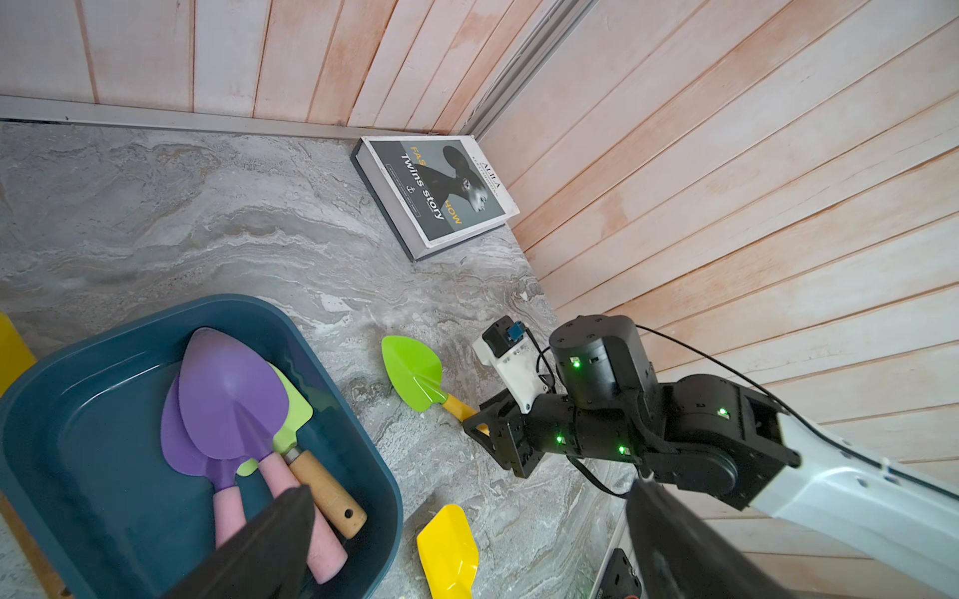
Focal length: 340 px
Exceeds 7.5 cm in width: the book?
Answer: yep
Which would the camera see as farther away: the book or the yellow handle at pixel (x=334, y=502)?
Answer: the book
